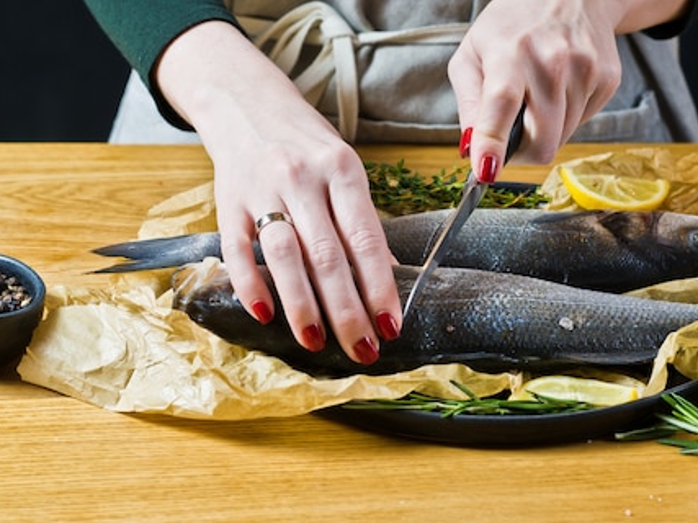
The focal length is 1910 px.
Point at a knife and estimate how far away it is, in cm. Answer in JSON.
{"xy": [461, 214], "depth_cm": 103.9}
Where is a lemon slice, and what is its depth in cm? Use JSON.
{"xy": [582, 389], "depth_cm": 98.2}
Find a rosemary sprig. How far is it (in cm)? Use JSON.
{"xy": [473, 404], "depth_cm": 96.5}
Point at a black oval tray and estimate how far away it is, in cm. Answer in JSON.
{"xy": [515, 422], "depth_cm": 94.6}
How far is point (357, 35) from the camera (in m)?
1.309
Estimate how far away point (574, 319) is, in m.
1.011
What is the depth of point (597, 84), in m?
1.091
